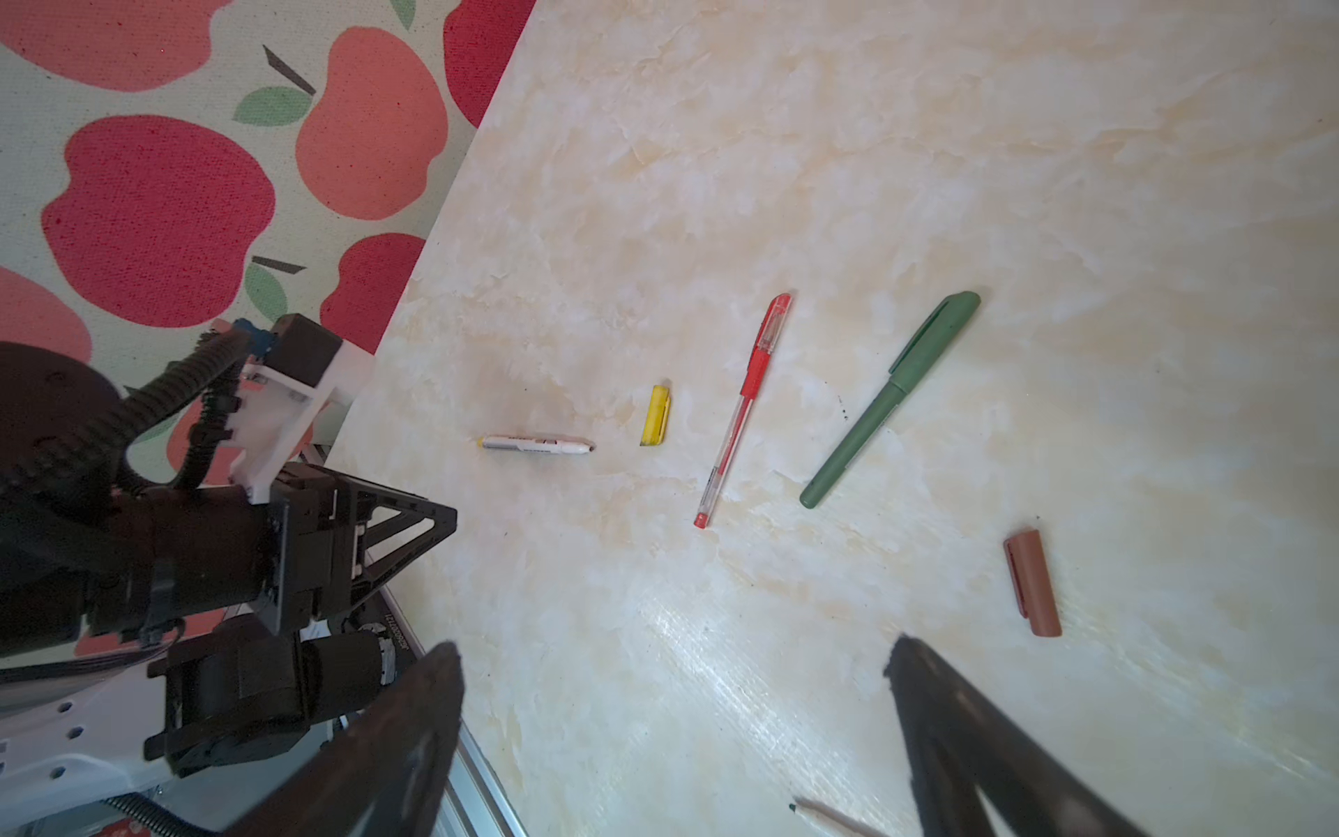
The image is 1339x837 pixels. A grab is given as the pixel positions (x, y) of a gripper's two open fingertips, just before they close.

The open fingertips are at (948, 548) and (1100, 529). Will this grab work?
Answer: Yes

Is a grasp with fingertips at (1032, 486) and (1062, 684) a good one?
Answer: Yes

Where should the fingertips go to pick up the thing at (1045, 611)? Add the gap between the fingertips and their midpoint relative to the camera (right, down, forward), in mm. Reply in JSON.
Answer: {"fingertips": [[1015, 501], [1050, 666]], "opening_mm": 68, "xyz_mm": [167, 77, 217]}

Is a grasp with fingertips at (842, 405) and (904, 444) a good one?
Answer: Yes

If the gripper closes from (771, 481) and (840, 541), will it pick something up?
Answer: No

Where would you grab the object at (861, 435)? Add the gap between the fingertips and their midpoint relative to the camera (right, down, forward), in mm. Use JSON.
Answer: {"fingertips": [[861, 389], [911, 426]], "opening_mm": 33, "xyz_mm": [120, 2, 264]}

